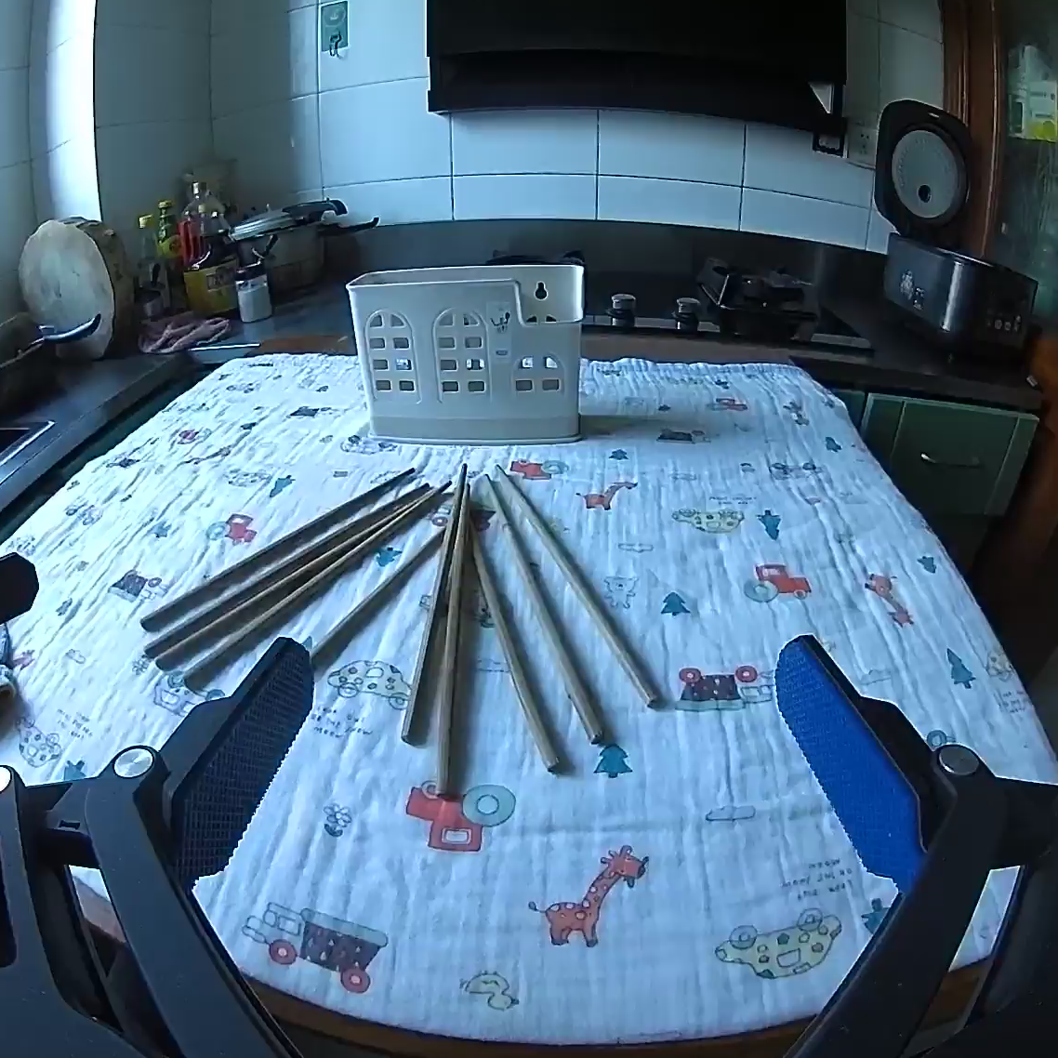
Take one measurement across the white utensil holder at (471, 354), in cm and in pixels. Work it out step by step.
Physical size ~ 18.8 cm
Edges: (359, 357), (579, 352)
Size in the image = sqrt((579 - 359)**2 + (357 - 352)**2) = 220 px
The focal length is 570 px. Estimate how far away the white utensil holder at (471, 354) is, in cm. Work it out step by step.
Distance = focal length * physical size / size in the image = 570 * 18.8 / 220 = 48.7 cm
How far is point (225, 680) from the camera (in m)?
0.268
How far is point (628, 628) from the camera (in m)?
0.307
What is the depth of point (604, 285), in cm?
109.6
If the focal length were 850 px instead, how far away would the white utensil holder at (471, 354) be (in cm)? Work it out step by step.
Distance = focal length * physical size / size in the image = 850 * 18.8 / 220 = 72.6 cm
